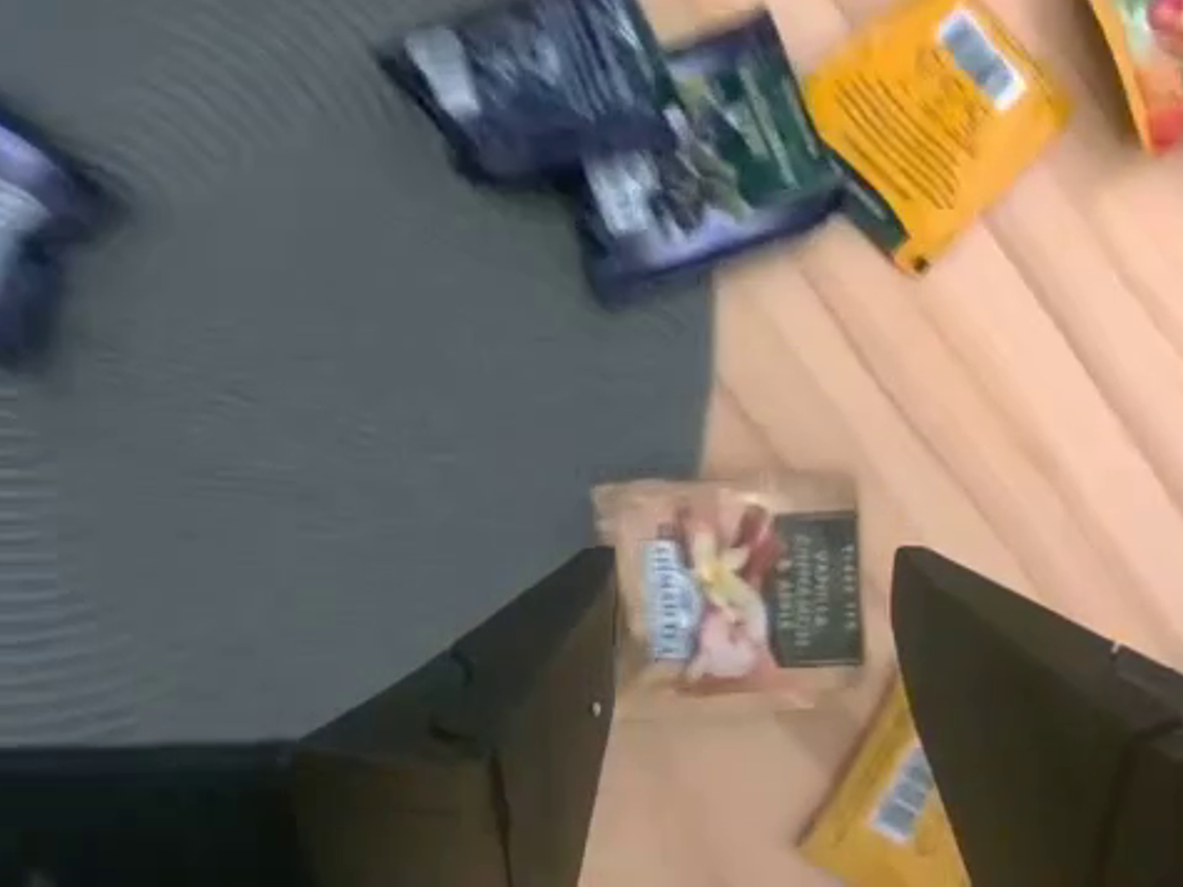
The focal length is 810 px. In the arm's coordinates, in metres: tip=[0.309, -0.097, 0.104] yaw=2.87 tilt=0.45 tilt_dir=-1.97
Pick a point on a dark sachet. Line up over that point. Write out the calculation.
Dark sachet: at (536, 75)
Spot straight below the gripper: (702, 548)
Offset right in the image: about -0.045 m
Offset up in the image: about 0.123 m
Image right, in the arm's axes = (cos(yaw), sin(yaw)) = (cos(2.87), sin(2.87)) = (-0.963, 0.268)
Image up, in the arm's axes = (-sin(yaw), cos(yaw)) = (-0.268, -0.963)
Move = offset right * image right + offset up * image up = -0.045 * (-0.963, 0.268) + 0.123 * (-0.268, -0.963) = (0.010, -0.131) m
New position = tip + move = (0.309, -0.097) + (0.010, -0.131) = (0.319, -0.228) m
Length of the move = sqrt(0.010^2 + (-0.131)^2) = 0.131 m
Lined up to begin with (within 0.02 m)? 0.131 >= 0.02, so no
